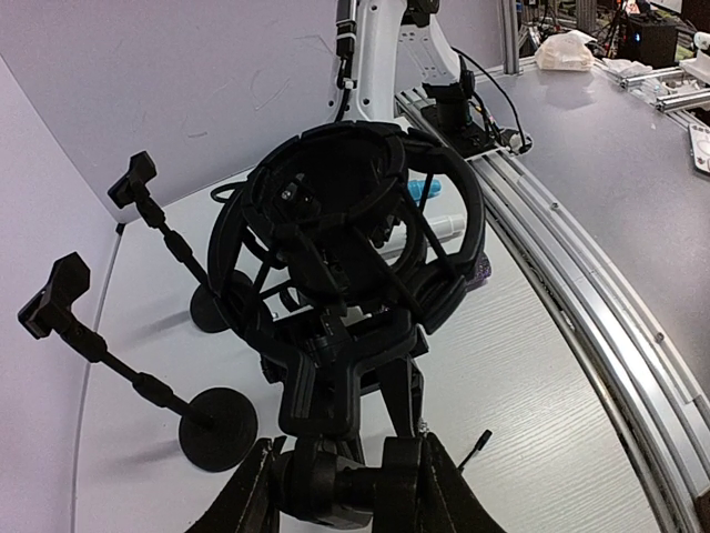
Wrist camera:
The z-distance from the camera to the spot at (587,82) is 70.3 cm.
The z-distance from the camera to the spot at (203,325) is 52.7 cm.
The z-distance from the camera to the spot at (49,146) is 62.1 cm.
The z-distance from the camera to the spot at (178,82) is 66.1 cm.
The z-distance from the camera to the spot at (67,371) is 51.8 cm.
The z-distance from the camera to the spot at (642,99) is 61.8 cm.
